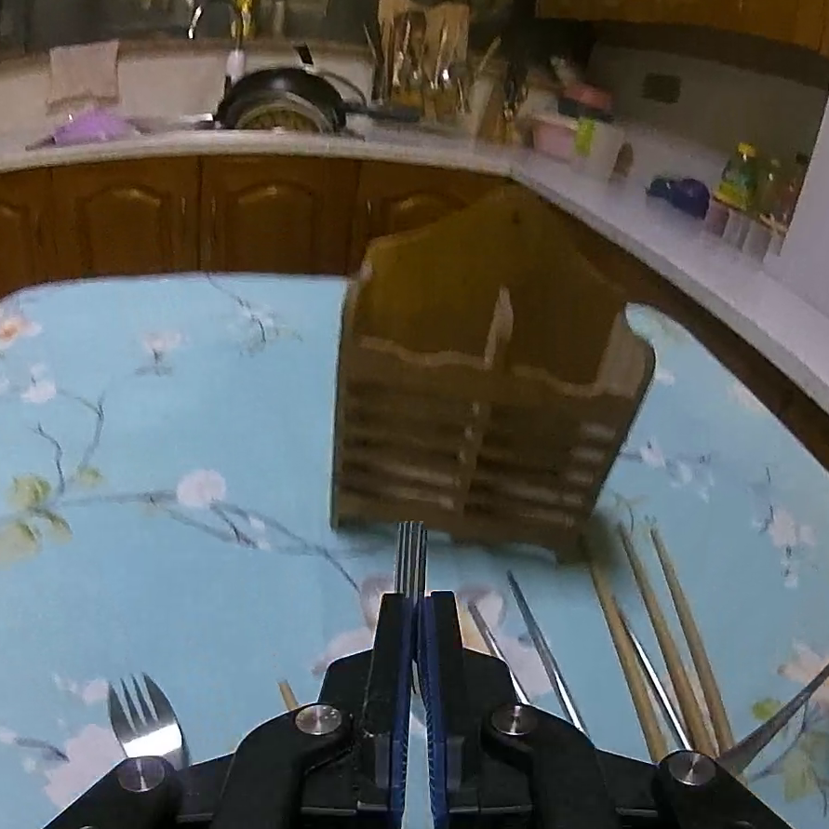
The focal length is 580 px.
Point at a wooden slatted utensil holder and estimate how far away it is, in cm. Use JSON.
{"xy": [492, 380], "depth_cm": 25.8}
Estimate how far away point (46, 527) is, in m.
0.280
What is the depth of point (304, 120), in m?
1.141
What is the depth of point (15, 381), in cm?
37.8
